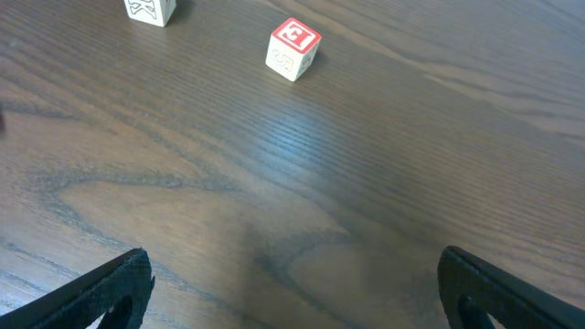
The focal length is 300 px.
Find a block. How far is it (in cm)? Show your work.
Position in the image: (295, 40)
Endpoints: (276, 71), (306, 25)
Size in the image = sqrt((306 - 276)^2 + (71 - 25)^2) = 55 px
True size: about 4.1 cm
Depth = focal length * true size / size in the image = 300 * 4.1 / 55 = 22.4 cm
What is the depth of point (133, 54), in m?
0.221
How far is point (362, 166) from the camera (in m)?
0.221
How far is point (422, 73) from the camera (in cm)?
28.2
